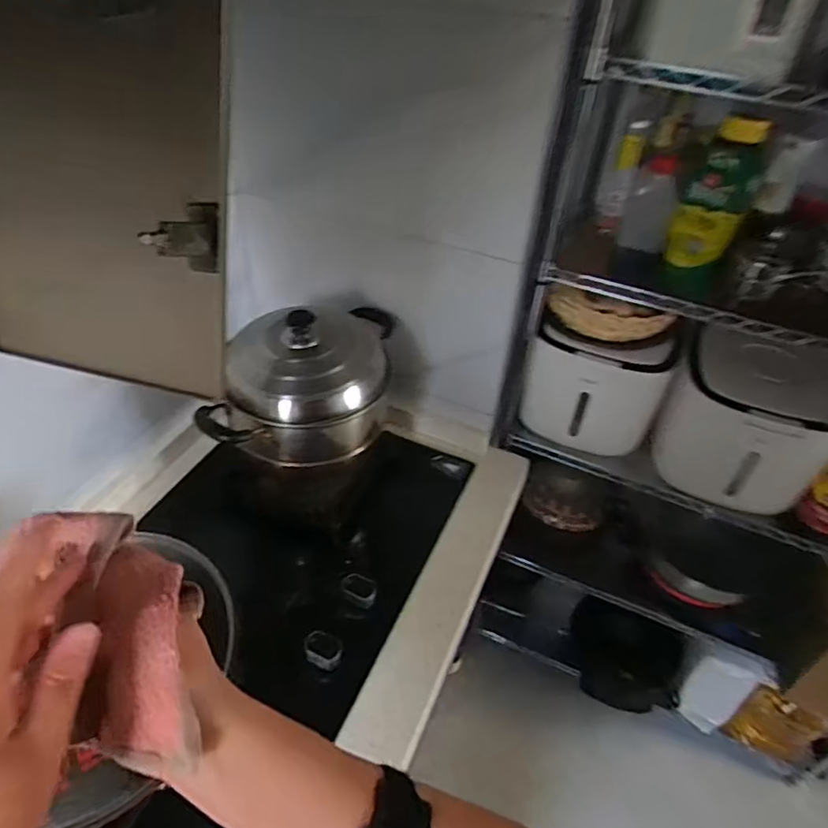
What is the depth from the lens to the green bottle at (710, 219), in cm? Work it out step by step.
Edge pixels: (757, 118), (670, 291)
Actual size across the view ≈ 25.9 cm
Apparent size = √((757 − 670)² + (291 − 118)²) = 194 px
Focal length ≈ 580 px
Depth = focal length × actual size ÷ apparent size = 580 × 25.9 ÷ 194 = 77.4 cm
